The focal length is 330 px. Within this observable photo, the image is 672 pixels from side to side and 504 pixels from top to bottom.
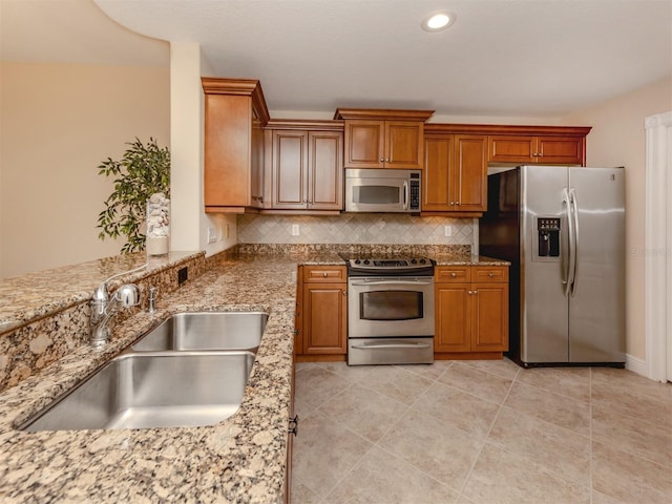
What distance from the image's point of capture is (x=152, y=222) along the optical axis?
6.10 feet

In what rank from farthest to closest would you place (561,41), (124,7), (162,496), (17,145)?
(17,145) > (561,41) > (124,7) > (162,496)

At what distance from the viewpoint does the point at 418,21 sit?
1892 millimetres

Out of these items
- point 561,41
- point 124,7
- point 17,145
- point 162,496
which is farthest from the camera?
point 17,145

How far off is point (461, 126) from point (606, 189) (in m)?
1.34

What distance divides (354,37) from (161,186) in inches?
60.1

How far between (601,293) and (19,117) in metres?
5.08

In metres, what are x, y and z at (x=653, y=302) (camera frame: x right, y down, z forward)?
(2.56, 0.41, 2.64)

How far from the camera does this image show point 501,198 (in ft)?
10.1

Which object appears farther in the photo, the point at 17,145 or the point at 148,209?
the point at 17,145

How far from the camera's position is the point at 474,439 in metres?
1.87

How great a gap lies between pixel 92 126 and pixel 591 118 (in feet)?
14.9

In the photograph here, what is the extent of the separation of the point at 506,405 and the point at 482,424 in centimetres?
34

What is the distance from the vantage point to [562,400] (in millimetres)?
2289

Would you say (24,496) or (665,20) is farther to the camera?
(665,20)

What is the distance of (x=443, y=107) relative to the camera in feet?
10.7

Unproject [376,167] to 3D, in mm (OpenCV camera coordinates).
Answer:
(380, -794, 3078)

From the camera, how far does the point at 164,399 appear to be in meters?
0.96

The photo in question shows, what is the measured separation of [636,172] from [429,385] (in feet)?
8.13

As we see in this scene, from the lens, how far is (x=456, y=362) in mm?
2941

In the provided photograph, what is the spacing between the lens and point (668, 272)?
2.57 m

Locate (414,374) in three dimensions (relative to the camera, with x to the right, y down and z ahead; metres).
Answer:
(0.64, 1.01, 2.70)

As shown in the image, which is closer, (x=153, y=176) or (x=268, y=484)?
(x=268, y=484)
